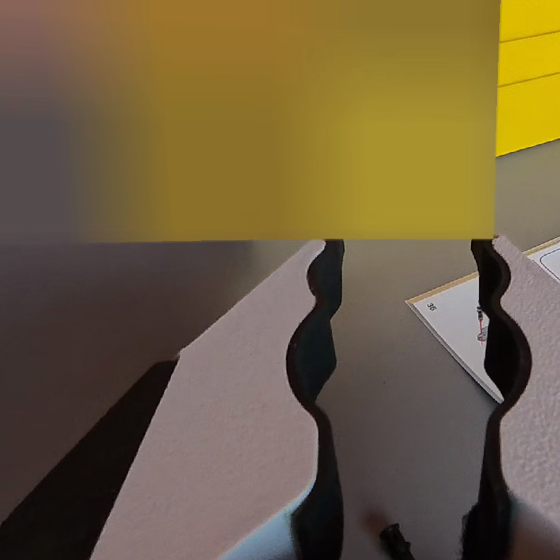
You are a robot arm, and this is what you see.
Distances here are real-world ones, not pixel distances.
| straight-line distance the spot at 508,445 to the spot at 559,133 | 32.6 centimeters |
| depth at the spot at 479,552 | 17.3 centimeters |
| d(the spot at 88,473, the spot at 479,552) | 13.9 centimeters |
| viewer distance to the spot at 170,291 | 28.0 centimeters |
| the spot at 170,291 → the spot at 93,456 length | 19.6 centimeters |
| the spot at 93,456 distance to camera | 8.5 centimeters |
